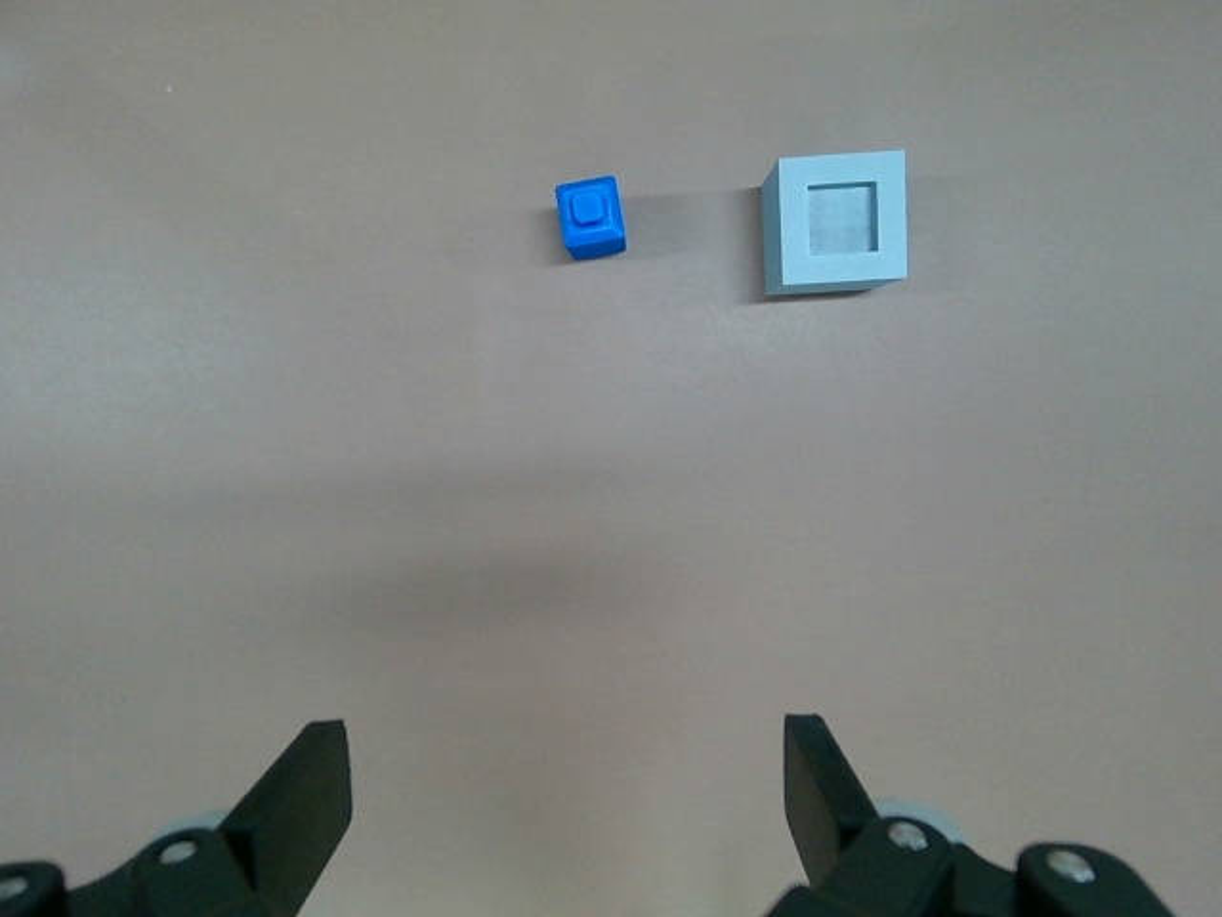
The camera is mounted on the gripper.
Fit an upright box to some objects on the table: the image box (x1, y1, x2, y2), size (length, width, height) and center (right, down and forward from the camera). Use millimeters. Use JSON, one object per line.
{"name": "small blue cube", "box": [556, 176, 626, 260], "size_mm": [48, 46, 70], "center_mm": [-14, -182, 568]}

